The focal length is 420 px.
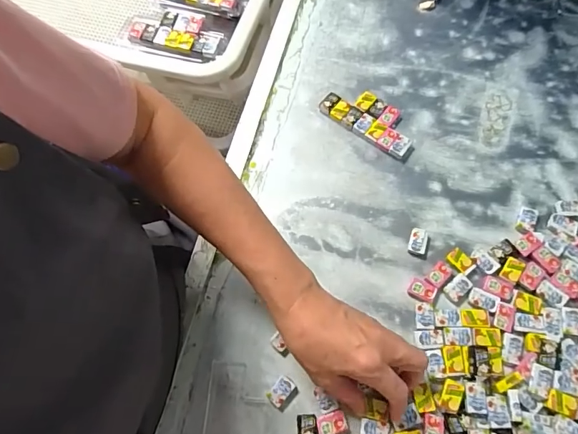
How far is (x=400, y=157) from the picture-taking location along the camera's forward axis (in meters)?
0.48

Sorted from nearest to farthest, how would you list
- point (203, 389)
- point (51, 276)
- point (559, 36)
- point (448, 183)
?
point (51, 276) → point (203, 389) → point (448, 183) → point (559, 36)

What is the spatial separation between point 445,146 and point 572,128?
150 millimetres

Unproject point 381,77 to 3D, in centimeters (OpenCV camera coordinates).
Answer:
(11.8, -17.7, 53.4)

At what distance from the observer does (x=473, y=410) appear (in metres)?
0.38

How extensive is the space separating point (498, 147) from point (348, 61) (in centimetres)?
21.6

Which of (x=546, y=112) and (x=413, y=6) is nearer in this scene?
(x=546, y=112)

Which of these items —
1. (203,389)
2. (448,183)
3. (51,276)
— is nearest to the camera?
(51,276)

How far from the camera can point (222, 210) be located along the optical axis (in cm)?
36.0

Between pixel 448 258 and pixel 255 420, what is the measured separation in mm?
248

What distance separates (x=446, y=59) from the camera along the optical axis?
536mm

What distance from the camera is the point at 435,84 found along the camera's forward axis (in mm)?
524

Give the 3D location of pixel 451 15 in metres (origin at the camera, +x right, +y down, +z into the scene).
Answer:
(0.220, -0.272, 0.564)

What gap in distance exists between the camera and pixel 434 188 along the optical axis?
47.2 cm

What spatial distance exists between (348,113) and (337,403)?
1.046 feet

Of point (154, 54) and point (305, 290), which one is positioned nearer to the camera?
point (305, 290)

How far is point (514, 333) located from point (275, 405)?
0.781 ft

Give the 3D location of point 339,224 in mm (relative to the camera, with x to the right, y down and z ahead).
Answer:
(55, 8, 463)

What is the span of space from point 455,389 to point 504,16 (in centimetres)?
47.6

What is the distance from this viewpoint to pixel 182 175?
35.3 centimetres

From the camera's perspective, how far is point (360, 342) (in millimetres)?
344

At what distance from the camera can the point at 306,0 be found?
596mm
